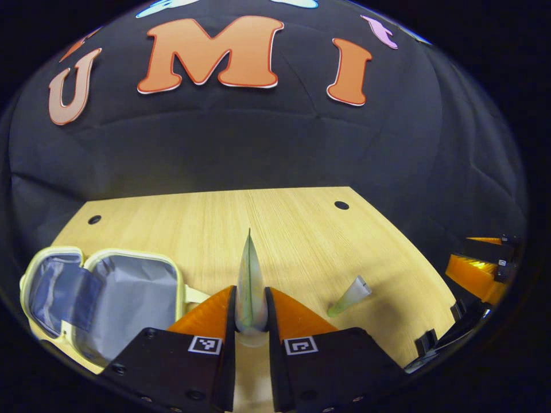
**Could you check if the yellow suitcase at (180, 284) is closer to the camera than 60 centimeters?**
Yes

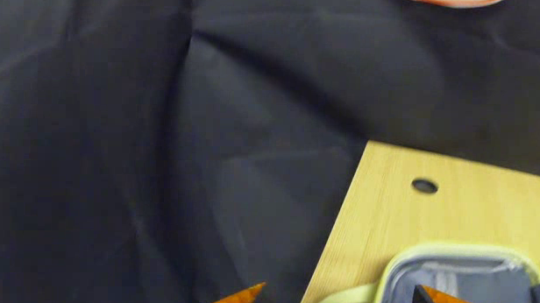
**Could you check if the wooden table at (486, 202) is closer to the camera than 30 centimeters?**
No

